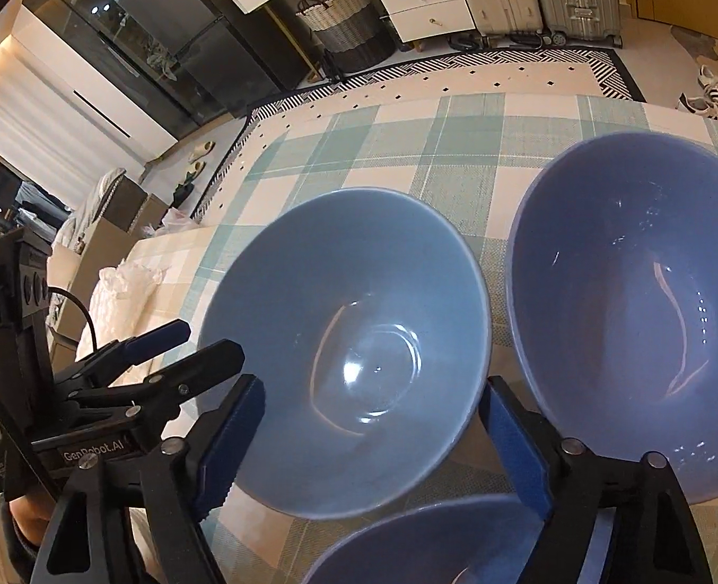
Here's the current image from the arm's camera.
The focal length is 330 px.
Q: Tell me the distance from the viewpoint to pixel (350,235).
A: 20.3 centimetres
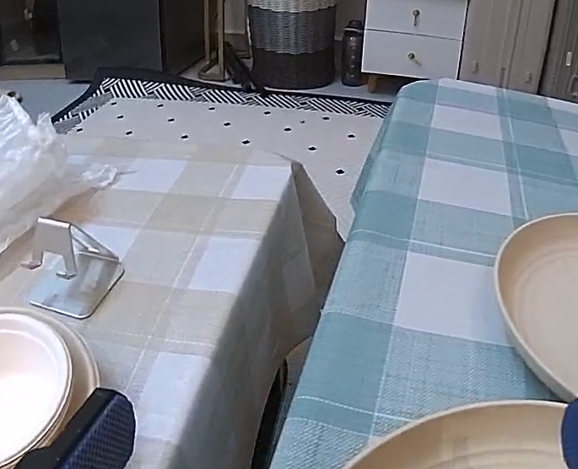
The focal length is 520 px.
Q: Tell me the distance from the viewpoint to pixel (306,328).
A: 85.0 centimetres
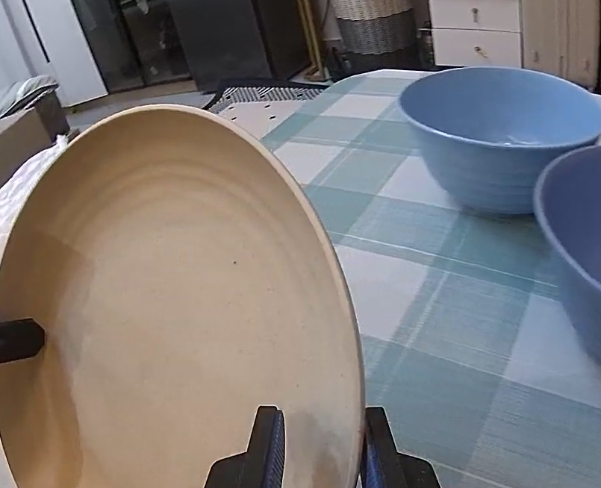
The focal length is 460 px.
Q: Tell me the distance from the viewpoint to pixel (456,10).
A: 163.7 centimetres
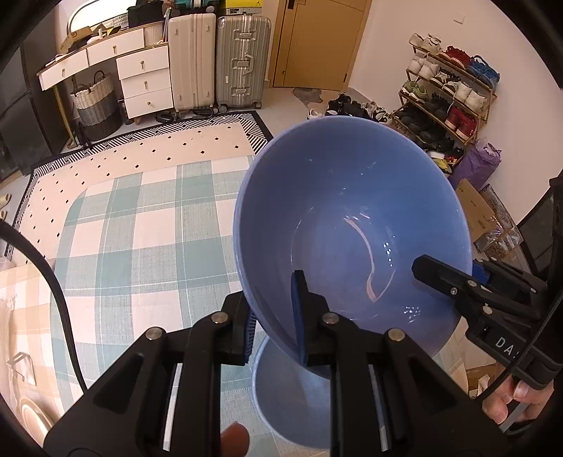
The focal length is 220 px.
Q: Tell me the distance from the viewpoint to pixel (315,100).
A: 214.2 centimetres
